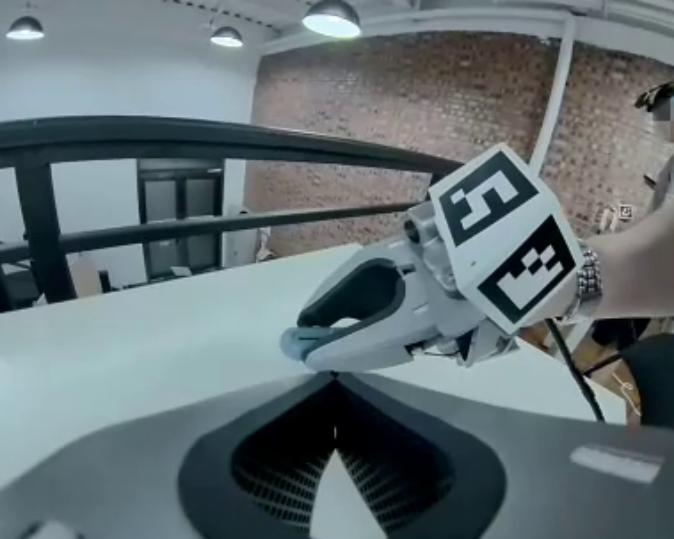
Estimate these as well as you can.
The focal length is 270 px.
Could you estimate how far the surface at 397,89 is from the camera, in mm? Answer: Around 2928 mm
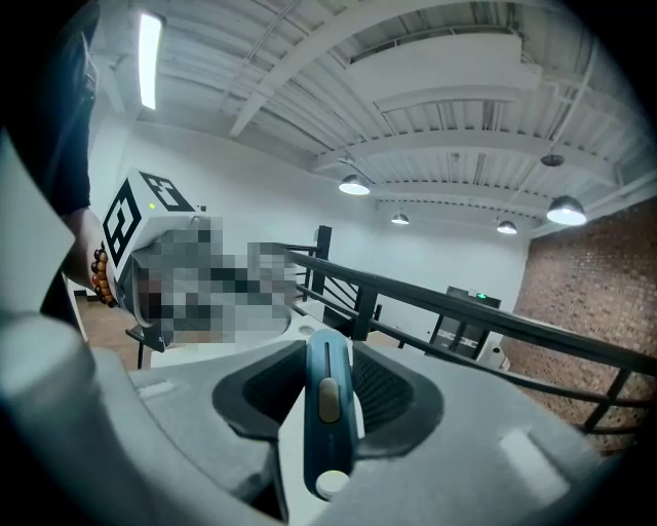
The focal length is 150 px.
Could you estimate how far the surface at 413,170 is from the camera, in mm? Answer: Around 3048 mm
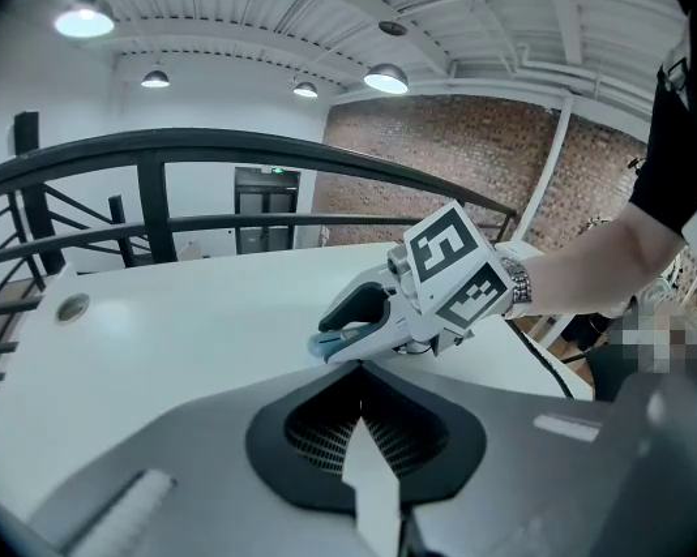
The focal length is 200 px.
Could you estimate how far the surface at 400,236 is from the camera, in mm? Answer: Around 3594 mm
